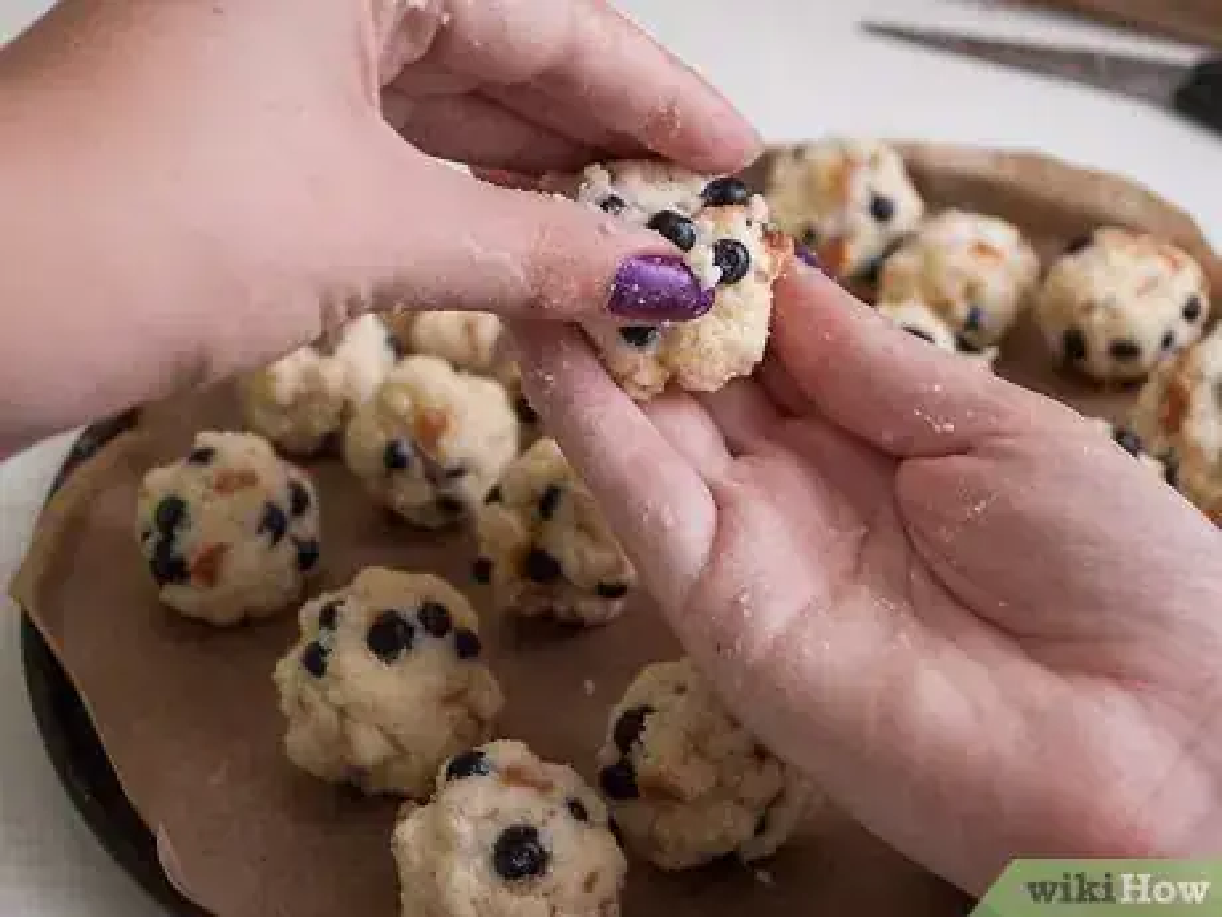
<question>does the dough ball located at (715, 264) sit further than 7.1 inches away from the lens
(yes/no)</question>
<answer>Yes.</answer>
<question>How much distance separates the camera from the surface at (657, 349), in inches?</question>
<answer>Estimated at 15.5 inches.</answer>
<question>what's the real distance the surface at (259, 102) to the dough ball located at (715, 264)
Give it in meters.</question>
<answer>I'd say 0.083 meters.</answer>
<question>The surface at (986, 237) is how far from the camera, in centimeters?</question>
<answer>It's 49.5 centimeters away.</answer>
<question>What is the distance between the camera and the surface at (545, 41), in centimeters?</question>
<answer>It's 40.0 centimeters away.</answer>
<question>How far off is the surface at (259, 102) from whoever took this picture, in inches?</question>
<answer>The camera is 13.3 inches from the surface at (259, 102).</answer>
